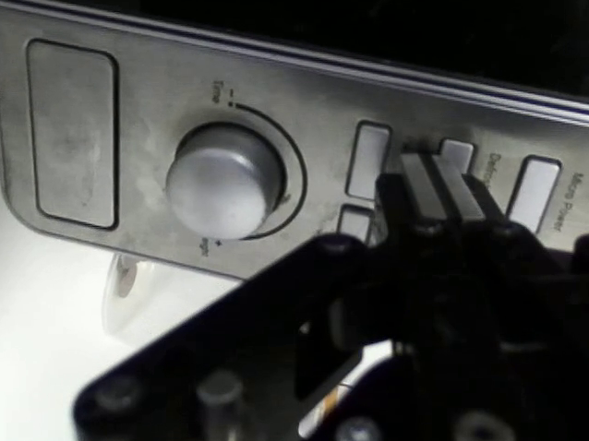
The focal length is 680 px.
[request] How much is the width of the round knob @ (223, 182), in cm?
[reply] approx. 3 centimeters
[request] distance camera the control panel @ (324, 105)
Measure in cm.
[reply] approx. 18 centimeters
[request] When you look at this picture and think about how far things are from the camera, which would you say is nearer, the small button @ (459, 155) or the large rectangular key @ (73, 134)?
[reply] the small button
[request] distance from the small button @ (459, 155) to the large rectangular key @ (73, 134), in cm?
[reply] approx. 12 centimeters
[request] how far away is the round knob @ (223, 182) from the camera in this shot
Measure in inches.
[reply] approx. 7 inches
